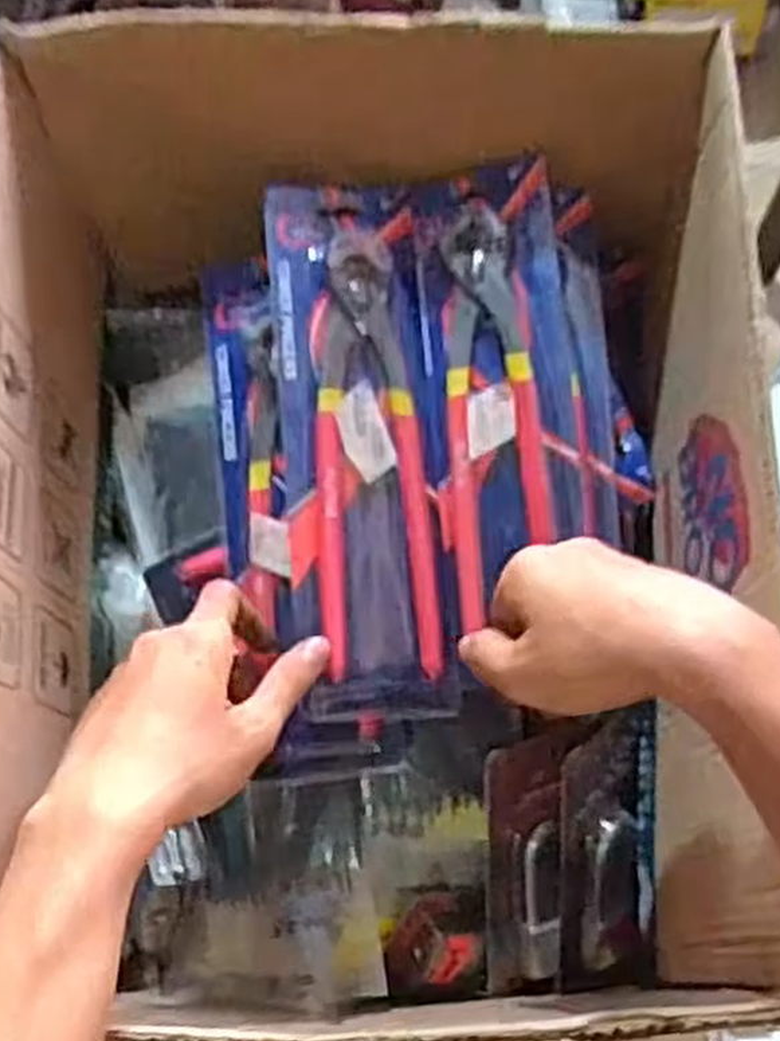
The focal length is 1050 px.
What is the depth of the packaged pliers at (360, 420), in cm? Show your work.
Edges: (323, 187), (383, 716)
Real size across the line of sight ≈ 26.6 cm
Apparent size = √((383 - 323)² + (716 - 187)²) = 532 px
Distance = focal length · real size / apparent size = 1050 · 26.6 / 532 = 52.5 cm
